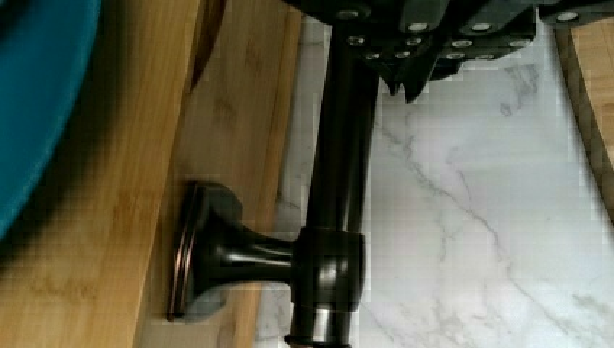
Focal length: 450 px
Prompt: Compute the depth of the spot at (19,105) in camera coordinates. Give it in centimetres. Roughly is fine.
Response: ~13cm

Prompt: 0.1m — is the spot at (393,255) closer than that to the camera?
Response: No

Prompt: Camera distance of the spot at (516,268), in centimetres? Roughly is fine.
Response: ~23cm

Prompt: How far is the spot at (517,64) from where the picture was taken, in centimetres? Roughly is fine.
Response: ~25cm

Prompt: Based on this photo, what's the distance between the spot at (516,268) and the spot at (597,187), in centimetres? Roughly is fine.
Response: ~6cm

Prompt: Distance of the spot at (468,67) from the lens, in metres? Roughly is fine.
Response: ~0.25m

